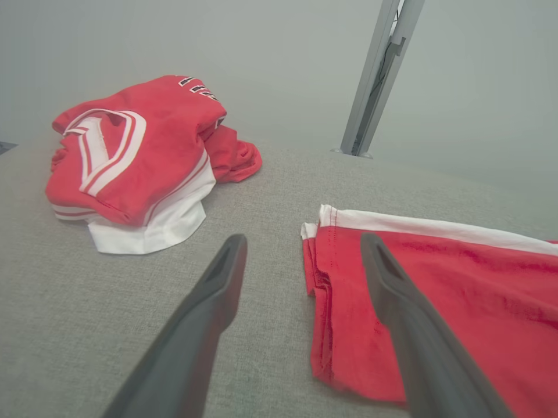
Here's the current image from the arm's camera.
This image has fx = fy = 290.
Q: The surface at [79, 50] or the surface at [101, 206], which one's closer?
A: The surface at [101, 206].
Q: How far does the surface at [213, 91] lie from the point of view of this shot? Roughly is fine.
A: 65 centimeters.
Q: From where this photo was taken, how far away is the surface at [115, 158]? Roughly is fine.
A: 24 centimeters.
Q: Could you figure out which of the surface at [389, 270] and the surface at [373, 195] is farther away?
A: The surface at [373, 195].
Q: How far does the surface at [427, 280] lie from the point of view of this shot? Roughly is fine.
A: 21 centimeters.
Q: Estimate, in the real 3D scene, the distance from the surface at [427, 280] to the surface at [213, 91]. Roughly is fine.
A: 60 centimeters.
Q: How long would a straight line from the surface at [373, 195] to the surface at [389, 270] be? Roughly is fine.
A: 26 centimeters.
